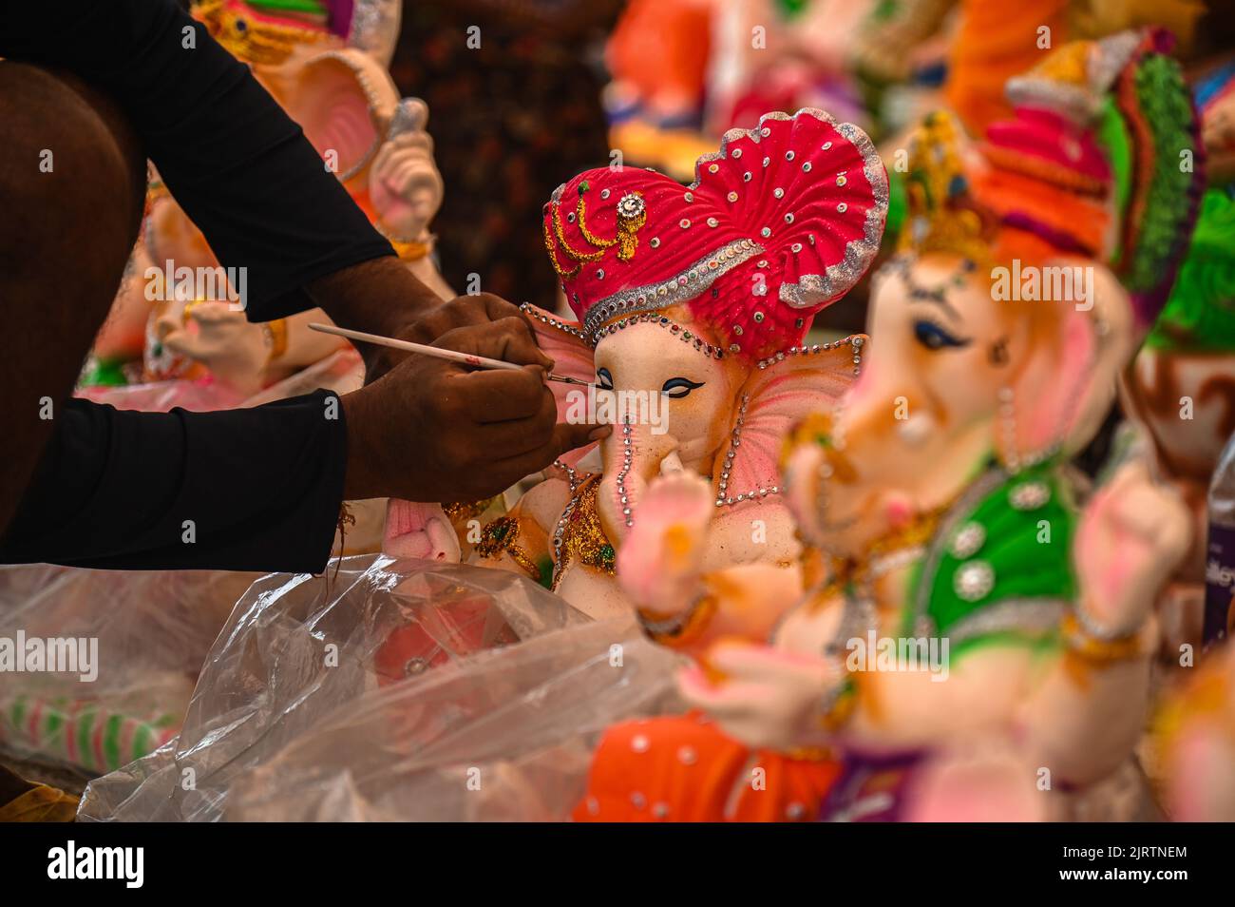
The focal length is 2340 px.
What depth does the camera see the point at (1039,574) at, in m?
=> 1.060 metres
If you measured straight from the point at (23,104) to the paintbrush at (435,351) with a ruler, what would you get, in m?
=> 0.271 metres
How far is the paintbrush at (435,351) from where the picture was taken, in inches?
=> 53.4 inches
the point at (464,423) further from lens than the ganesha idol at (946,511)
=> Yes
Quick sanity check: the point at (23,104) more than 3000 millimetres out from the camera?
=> No
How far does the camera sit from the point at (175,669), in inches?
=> 67.6 inches
